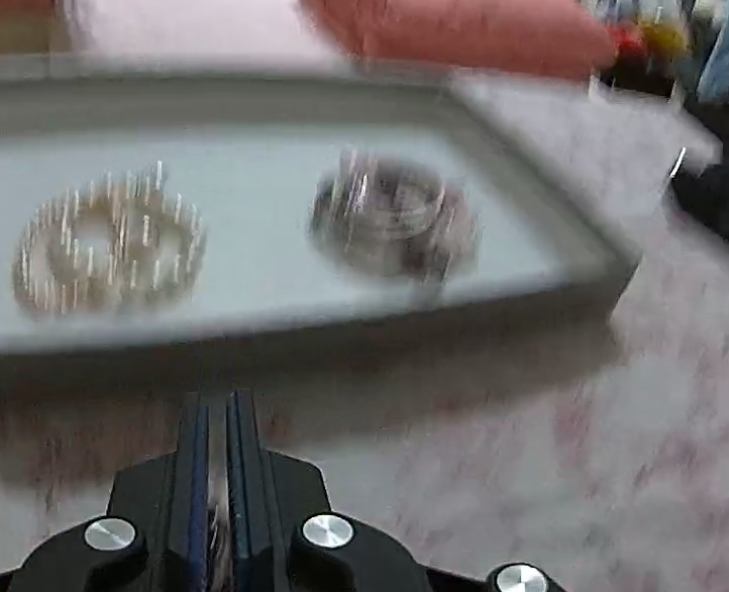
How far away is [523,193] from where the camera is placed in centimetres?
37.9

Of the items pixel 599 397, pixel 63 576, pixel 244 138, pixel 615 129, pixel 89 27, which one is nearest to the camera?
pixel 63 576

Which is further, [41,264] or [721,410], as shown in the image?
[721,410]

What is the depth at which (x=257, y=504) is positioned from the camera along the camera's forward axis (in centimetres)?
9.0

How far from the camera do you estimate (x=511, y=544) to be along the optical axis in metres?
0.21

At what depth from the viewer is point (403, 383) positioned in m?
0.25

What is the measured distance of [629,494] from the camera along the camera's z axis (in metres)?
0.24

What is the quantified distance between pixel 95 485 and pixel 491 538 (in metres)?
0.14

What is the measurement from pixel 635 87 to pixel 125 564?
268.9 cm

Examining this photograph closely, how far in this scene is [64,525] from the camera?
16.5cm

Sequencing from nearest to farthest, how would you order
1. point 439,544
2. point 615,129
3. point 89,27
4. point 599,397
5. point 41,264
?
point 439,544 < point 41,264 < point 599,397 < point 615,129 < point 89,27

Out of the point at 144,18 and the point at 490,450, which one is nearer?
the point at 490,450

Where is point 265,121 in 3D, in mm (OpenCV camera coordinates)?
(-60, -108, 373)

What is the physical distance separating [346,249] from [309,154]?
0.09 m

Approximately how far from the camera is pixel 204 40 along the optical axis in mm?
1240

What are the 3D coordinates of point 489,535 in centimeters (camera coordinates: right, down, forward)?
(4.8, 8.4, 20.9)

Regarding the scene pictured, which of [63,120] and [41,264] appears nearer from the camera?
[41,264]

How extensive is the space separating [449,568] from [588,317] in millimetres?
168

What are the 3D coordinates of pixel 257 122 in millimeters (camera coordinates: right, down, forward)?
(-64, -107, 371)

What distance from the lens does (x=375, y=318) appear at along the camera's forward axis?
22.6 cm

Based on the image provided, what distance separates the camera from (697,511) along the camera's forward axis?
0.789ft

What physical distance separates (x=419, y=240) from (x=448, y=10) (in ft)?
3.69

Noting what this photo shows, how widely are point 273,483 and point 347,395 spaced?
0.14 metres
